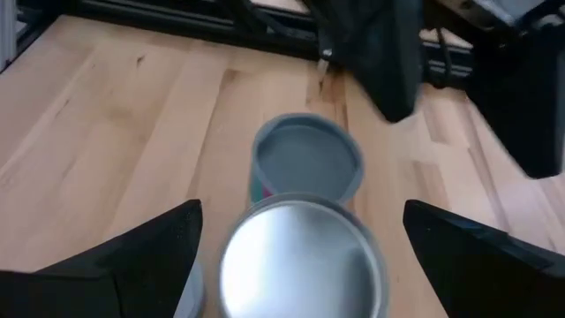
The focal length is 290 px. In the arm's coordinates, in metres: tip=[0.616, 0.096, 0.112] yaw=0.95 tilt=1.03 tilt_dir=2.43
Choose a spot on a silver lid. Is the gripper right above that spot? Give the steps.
Silver lid: pixel (303, 263)
Where the gripper would land: (300, 227)
Offset right in the picture ≈ 0.000 m
Offset up in the picture ≈ -0.014 m
Picture right, in the arm's axes = (cos(yaw), sin(yaw)) = (cos(0.95), sin(0.95)) = (0.582, 0.813)
Picture up, in the arm's axes = (-sin(yaw), cos(yaw)) = (-0.813, 0.582)
Move = offset right × picture right + offset up × picture up = 0.000 × (0.582, 0.813) + (-0.014) × (-0.813, 0.582) = (0.011, -0.008) m
Target = tip + move = (0.616, 0.096) + (0.011, -0.008) = (0.627, 0.088) m
Length of the move = √(0.011² + (-0.008)²) = 0.014 m
Lined up (within 0.02 m)? 0.014 < 0.02, so yes
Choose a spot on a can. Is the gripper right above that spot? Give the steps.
Can: pixel (306, 159)
Where the gripper would land: (300, 227)
Offset right in the picture ≈ 0.008 m
Offset up in the picture ≈ 0.050 m
Picture right, in the arm's axes = (cos(yaw), sin(yaw)) = (cos(0.95), sin(0.95)) = (0.582, 0.813)
Picture up, in the arm's axes = (-sin(yaw), cos(yaw)) = (-0.813, 0.582)
Move = offset right × picture right + offset up × picture up = 0.008 × (0.582, 0.813) + 0.050 × (-0.813, 0.582) = (-0.036, 0.036) m
Target = tip + move = (0.616, 0.096) + (-0.036, 0.036) = (0.580, 0.132) m
Length of the move = √((-0.036)² + 0.036²) = 0.051 m
Lined up (within 0.02 m)? 0.051 ≥ 0.02, so no
